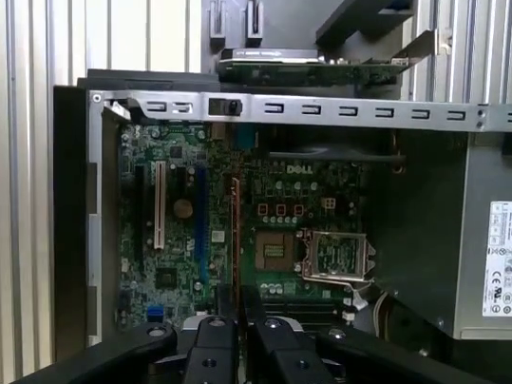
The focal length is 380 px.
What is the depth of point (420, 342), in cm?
41.1
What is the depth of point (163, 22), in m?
0.378
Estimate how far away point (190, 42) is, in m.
0.380
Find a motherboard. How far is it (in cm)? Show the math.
Location: (216, 213)
Opposite edges: (119, 225), (362, 229)
Span in pixels = sqrt((362 - 119)^2 + (229 - 225)^2) = 243 px
True span ≈ 24.9 cm
Depth = focal length * true span / span in pixels = 380 * 24.9 / 243 = 38.9 cm
